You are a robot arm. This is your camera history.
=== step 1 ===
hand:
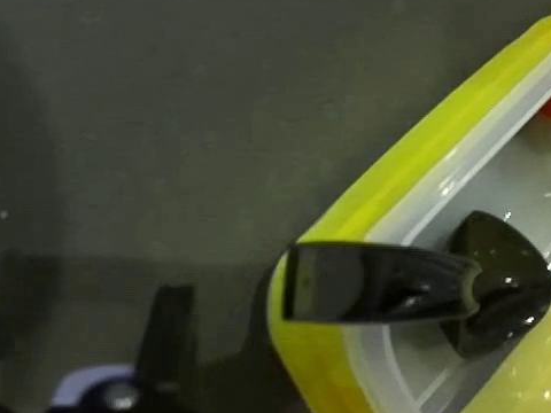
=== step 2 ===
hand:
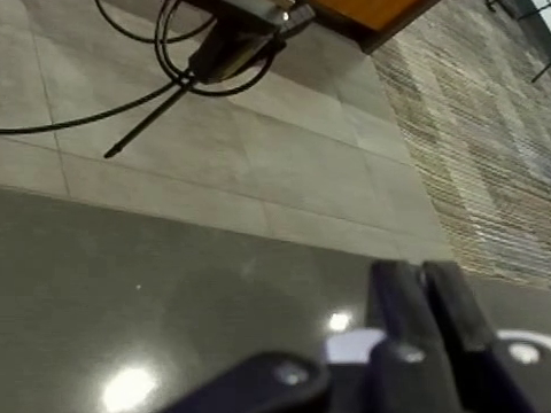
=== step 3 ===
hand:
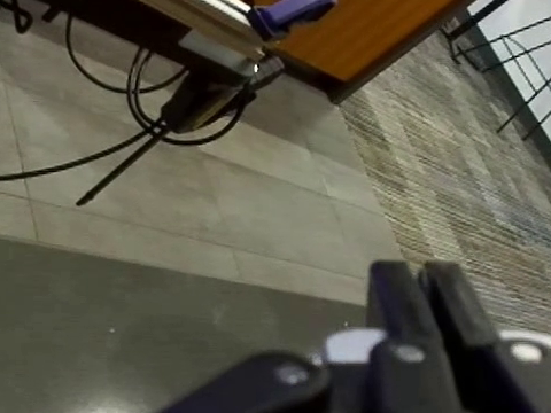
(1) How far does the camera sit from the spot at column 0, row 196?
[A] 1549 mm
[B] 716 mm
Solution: A
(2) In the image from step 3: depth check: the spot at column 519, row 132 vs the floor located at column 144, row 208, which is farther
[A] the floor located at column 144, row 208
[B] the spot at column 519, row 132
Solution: B
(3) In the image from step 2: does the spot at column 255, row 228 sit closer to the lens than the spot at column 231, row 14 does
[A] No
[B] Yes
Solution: A
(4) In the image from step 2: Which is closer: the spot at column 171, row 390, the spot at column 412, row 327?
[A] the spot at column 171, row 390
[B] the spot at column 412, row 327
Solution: B
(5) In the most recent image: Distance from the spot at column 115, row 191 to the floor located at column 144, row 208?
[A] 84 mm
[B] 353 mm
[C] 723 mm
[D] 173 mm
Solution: A
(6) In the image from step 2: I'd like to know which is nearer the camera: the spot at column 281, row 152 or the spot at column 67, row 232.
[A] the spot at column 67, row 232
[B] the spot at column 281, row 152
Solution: A
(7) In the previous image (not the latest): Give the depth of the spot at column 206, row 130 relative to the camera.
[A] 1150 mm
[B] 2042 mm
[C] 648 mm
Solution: B
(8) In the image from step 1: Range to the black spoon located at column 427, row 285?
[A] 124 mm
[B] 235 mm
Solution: B
